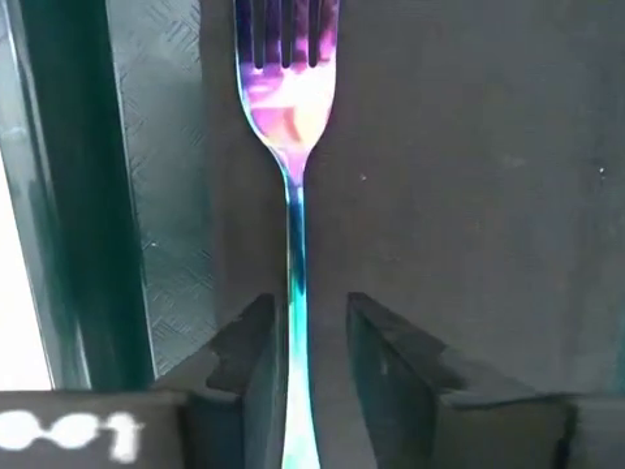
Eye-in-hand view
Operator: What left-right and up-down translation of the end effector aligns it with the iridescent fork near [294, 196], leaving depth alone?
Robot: 0.6 centimeters left, then 2.8 centimeters up
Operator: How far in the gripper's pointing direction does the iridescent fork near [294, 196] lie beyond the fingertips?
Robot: 1.3 centimeters
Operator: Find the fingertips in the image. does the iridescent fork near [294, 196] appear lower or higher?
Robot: higher
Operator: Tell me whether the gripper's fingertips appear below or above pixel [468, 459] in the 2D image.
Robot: above
